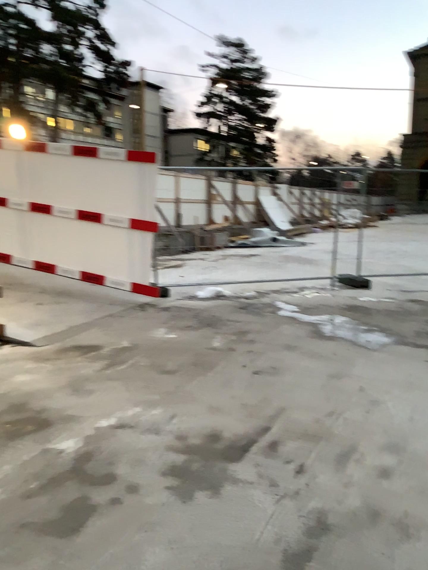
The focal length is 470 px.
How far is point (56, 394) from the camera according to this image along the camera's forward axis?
356 centimetres

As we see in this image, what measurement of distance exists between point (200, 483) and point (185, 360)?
185cm

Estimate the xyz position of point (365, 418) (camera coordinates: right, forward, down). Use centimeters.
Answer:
(103, 320, 95)

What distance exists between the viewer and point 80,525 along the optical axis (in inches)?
84.4

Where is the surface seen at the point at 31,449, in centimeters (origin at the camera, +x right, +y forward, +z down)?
(-107, 277, 100)

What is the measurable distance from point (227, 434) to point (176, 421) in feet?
1.25

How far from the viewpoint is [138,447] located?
282 cm

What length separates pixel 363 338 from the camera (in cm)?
486

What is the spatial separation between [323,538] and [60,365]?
280 centimetres

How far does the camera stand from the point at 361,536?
6.90ft

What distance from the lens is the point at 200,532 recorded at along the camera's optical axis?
2.11 metres

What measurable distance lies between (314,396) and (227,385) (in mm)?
684

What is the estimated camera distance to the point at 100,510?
225 centimetres

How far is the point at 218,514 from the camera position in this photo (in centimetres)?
223

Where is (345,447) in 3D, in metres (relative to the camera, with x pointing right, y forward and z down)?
(0.79, 2.84, 1.01)

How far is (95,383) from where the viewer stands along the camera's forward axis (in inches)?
149
